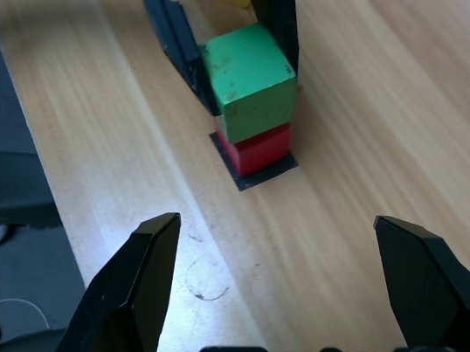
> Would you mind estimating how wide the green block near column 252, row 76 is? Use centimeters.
4.1
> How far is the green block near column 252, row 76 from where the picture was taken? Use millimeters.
172
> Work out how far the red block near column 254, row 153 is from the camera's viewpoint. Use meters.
0.229
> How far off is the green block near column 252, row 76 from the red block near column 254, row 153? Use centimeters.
6.4
